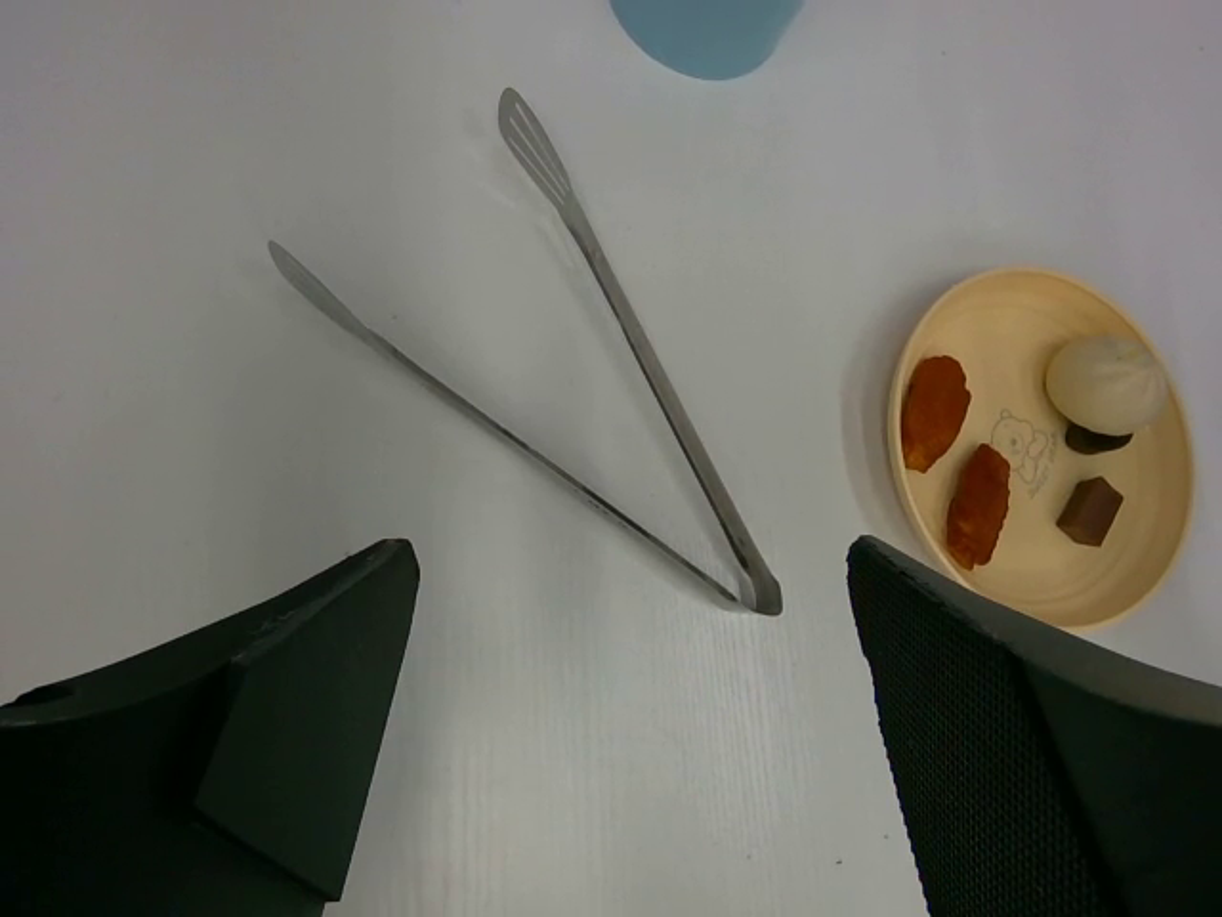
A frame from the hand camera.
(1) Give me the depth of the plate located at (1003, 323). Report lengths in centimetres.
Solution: ~42.5 centimetres
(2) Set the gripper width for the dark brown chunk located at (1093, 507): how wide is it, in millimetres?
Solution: ~24 millimetres
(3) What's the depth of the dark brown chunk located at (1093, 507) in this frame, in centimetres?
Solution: ~40.6 centimetres
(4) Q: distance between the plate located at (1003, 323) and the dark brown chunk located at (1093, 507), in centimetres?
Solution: ~11.3 centimetres
